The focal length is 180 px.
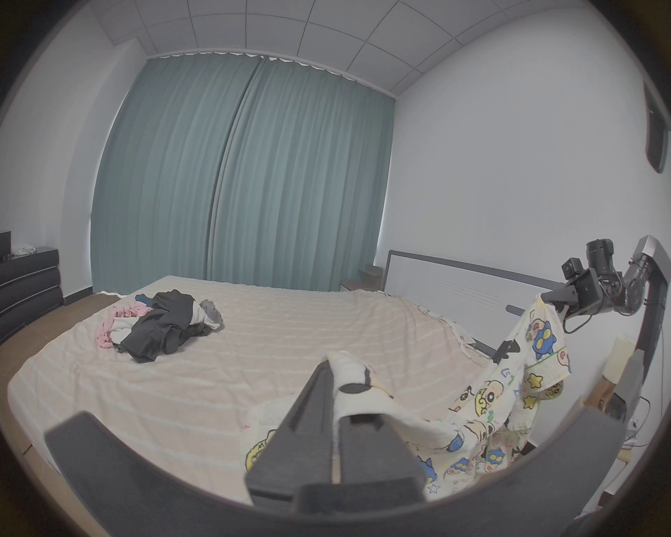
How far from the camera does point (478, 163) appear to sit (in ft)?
2.933

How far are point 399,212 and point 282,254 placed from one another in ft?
4.063

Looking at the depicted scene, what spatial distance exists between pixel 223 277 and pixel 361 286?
138.4cm

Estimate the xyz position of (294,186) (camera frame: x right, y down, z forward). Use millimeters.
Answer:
(-372, -783, 1633)

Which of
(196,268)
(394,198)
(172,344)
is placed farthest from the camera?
(394,198)

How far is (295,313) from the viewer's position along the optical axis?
3.345ft

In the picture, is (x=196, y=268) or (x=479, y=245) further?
(x=196, y=268)

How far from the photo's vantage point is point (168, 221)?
129.3 cm

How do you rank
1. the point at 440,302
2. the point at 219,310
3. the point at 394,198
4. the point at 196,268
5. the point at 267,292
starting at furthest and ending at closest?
1. the point at 394,198
2. the point at 196,268
3. the point at 267,292
4. the point at 440,302
5. the point at 219,310

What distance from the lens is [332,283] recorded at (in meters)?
1.984

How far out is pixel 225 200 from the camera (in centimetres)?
144.2

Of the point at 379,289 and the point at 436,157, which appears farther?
the point at 379,289

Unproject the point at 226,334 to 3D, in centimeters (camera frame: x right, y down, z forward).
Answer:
(-44.1, 27.6, 65.8)

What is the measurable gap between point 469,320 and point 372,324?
602mm

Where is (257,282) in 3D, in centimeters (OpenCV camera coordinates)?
(-74.1, 13.8, 168.2)

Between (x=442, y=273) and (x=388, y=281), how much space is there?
0.634 meters

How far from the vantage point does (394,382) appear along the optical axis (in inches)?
20.21

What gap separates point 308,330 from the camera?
2.752 feet

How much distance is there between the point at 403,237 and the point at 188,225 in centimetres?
202.1

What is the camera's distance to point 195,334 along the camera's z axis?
22.94 inches

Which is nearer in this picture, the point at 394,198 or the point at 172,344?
the point at 172,344

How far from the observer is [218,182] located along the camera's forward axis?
54.27 inches

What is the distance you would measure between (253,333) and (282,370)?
263 millimetres
